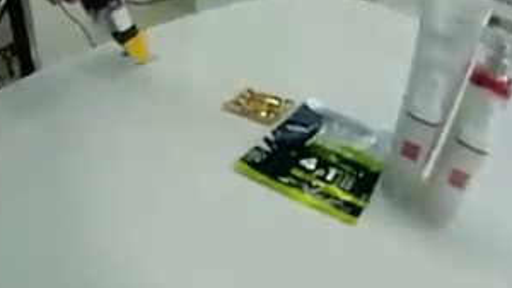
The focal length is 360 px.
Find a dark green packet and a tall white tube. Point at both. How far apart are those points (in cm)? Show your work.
Dark green packet: pixel (325, 166), depth ≈ 33.8 cm
Tall white tube: pixel (439, 72), depth ≈ 24.8 cm
Offset across the image ≈ 10.6 cm
Depth offset = 33.8 − 24.8 = 9.0 cm
Total distance = √(offset across the image² + depth offset²) = √(10.6² + 9.0²) = 13.9 cm
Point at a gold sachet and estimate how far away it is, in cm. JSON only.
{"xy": [261, 106], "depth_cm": 42.0}
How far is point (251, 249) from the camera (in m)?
0.261
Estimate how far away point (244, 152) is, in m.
0.351
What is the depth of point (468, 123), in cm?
24.3
